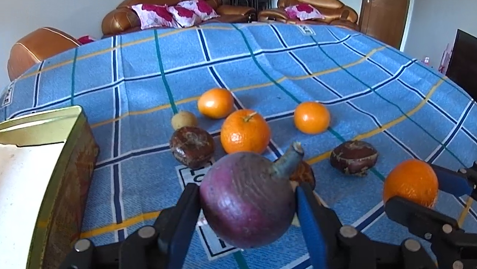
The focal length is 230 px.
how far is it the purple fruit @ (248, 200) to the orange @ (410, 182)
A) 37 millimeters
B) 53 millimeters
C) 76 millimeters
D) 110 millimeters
D)
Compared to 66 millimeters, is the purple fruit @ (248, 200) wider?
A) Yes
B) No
B)
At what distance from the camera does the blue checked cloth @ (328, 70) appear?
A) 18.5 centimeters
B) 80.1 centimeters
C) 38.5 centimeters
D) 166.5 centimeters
C)
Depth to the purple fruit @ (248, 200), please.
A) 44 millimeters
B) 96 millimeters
B)
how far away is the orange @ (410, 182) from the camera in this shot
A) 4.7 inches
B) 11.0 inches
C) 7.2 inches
A)
